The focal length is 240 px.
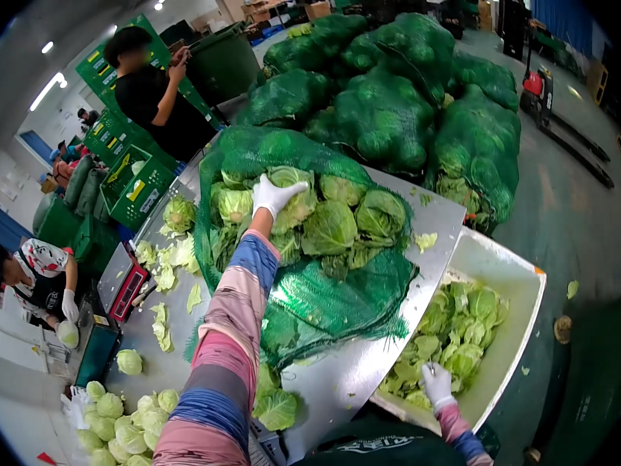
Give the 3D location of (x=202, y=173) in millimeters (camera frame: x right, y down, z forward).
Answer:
(-419, -233, 843)

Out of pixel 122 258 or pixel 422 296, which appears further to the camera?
pixel 122 258

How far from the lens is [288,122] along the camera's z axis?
3.446 feet

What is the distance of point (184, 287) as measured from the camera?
2.620 feet

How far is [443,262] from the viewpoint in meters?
0.612

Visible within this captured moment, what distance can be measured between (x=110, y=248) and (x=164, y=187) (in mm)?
1285

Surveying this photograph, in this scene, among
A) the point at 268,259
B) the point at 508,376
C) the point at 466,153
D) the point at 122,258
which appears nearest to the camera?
the point at 268,259

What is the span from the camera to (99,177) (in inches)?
78.42

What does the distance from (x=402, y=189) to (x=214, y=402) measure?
2.515 ft

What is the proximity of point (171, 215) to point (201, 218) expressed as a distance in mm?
255

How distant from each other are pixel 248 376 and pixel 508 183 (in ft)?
3.279

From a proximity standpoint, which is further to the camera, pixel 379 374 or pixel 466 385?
pixel 466 385

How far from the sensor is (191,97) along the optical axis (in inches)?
86.27

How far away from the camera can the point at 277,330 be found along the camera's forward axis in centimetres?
60.7

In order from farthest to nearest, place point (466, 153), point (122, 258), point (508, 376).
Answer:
1. point (122, 258)
2. point (466, 153)
3. point (508, 376)

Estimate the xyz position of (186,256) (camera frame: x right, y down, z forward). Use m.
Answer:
(-0.485, 0.089, 0.838)

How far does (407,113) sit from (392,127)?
0.345ft

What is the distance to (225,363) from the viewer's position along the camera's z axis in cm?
22.0

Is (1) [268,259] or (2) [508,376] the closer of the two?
(1) [268,259]

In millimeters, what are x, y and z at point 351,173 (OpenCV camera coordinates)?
(116, -166, 647)

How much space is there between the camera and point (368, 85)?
33.98 inches

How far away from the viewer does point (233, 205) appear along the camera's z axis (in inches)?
24.89

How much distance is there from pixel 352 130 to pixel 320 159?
0.319 meters
